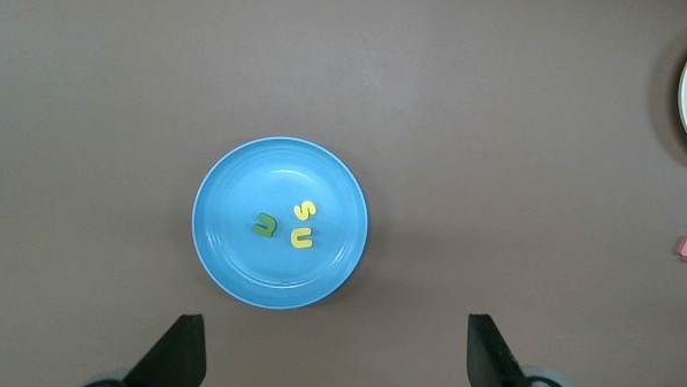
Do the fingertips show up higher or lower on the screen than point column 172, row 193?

lower

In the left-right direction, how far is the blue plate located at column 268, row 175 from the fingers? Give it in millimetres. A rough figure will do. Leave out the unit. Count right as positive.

-105

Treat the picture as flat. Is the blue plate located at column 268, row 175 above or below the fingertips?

above

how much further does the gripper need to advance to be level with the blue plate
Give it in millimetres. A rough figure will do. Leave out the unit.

363

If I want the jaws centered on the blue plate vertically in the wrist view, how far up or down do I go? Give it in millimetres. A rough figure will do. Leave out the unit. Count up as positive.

6

